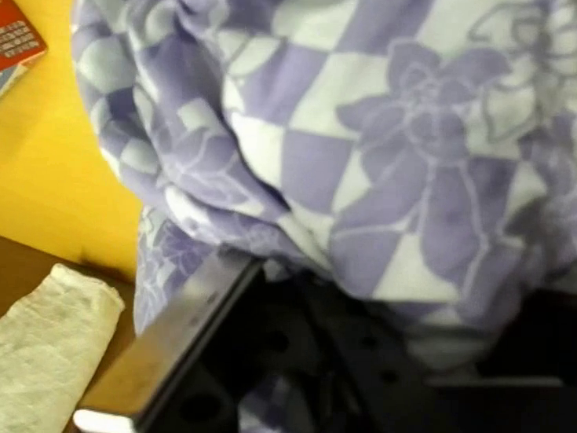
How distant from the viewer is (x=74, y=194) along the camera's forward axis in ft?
2.362

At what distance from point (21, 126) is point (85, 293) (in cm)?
21.4

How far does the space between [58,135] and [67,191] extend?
0.265 feet

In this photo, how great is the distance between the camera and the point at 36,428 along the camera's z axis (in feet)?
1.950

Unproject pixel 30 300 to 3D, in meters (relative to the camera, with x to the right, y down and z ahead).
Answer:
(-0.310, 0.100, 0.709)

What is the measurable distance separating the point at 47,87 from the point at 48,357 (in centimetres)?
29.7

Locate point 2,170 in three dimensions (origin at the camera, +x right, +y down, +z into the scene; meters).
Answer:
(-0.372, -0.060, 0.762)

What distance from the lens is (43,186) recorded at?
74.1 centimetres

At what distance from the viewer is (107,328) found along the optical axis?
69.3cm

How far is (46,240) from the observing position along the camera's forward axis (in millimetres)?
806

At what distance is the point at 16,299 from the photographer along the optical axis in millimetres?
747

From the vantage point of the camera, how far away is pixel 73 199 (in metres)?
0.728

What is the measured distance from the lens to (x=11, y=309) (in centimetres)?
68.9

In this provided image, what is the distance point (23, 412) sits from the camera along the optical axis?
60.1 centimetres

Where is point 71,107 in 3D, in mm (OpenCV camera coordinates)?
(-238, -120, 637)
